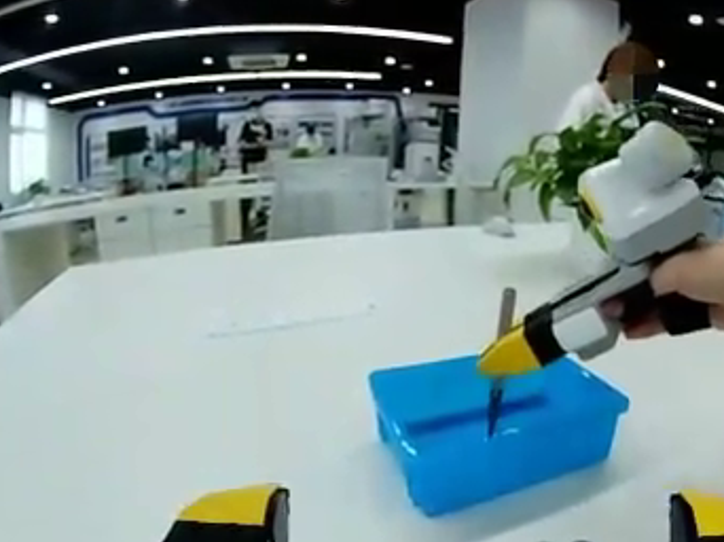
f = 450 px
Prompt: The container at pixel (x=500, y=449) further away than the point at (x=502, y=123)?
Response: no

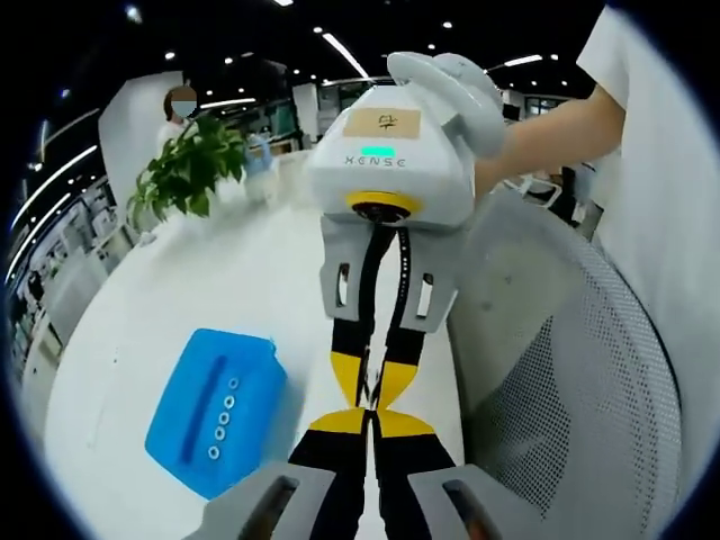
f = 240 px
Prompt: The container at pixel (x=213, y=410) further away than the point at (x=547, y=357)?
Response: yes

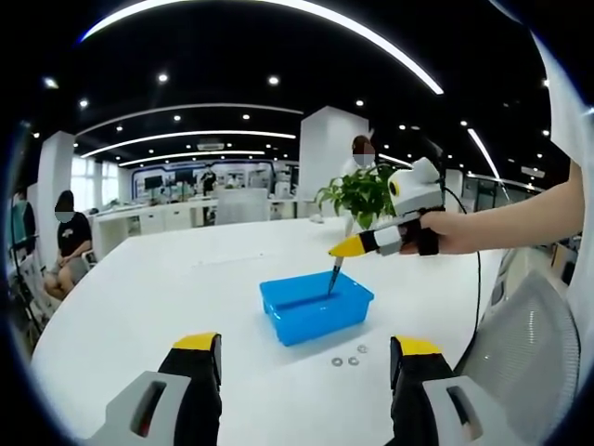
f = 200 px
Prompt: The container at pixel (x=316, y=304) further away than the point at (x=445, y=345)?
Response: yes

